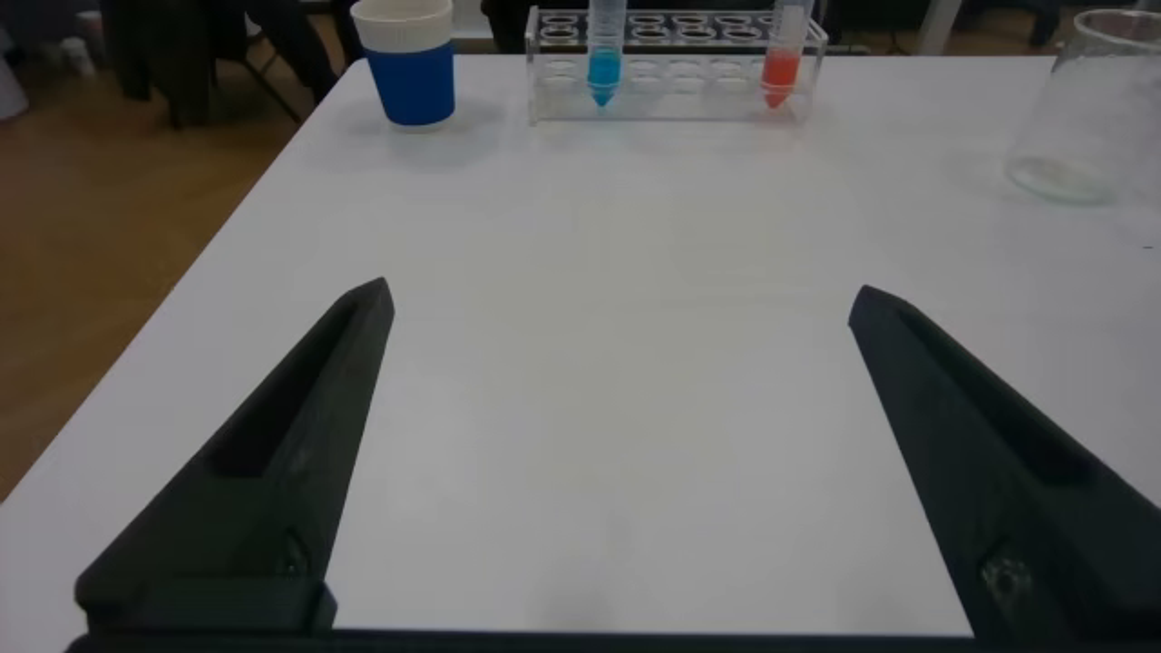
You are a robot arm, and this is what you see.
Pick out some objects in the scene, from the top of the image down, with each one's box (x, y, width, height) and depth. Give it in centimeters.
blue paper cup: [350, 0, 105, 131]; 43.1 cm
tube with blue liquid: [588, 0, 40, 107]; 46.8 cm
tube with red liquid: [762, 0, 53, 109]; 45.5 cm
clear glass beaker: [1005, 9, 156, 196]; 36.9 cm

